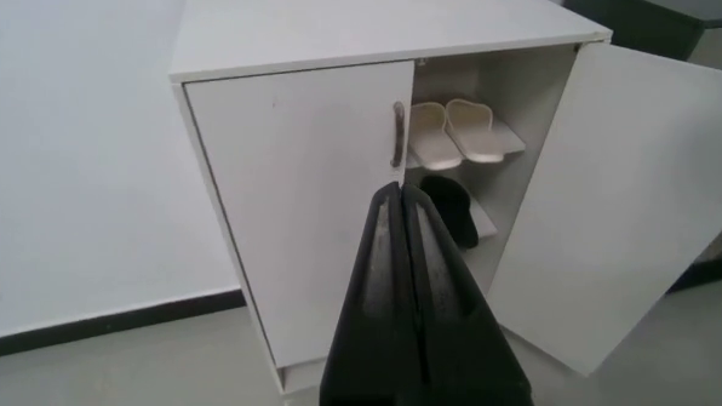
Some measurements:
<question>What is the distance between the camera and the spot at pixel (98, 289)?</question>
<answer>Roughly 909 mm</answer>
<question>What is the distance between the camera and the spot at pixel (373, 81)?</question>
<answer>Roughly 434 mm</answer>
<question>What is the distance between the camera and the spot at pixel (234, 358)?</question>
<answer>Roughly 964 mm</answer>
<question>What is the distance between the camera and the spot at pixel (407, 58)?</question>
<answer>Roughly 431 mm</answer>
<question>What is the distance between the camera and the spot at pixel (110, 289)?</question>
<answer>Roughly 919 mm</answer>
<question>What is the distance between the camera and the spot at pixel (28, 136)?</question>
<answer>Roughly 653 mm</answer>
